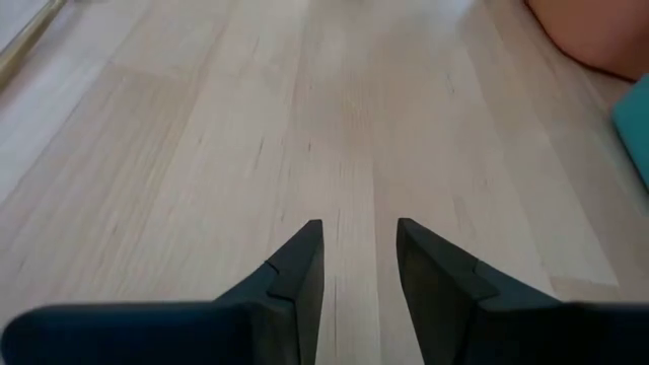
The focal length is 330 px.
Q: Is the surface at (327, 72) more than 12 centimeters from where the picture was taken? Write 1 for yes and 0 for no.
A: 1
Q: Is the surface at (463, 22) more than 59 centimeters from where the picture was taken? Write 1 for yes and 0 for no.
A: 0
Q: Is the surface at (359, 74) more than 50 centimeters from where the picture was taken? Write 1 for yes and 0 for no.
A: 0
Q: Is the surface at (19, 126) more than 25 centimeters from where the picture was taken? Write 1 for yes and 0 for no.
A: 0
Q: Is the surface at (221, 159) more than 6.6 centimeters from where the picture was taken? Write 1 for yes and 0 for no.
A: 1
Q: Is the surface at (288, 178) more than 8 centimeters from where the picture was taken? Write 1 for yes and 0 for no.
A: 1
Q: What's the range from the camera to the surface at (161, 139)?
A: It's roughly 15.0 centimeters from the lens.
